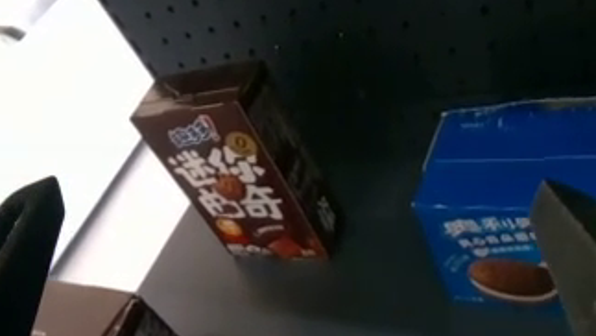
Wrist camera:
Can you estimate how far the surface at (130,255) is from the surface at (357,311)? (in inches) It's about 56.4 inches.
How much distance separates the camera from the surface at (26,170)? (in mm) 1745 millimetres or so.
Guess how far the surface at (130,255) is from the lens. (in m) Somewhere near 1.715 metres.
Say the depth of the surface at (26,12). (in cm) Maybe 206.7 centimetres.
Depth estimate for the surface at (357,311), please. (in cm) Maybe 39.4 centimetres.
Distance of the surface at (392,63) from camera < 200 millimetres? no
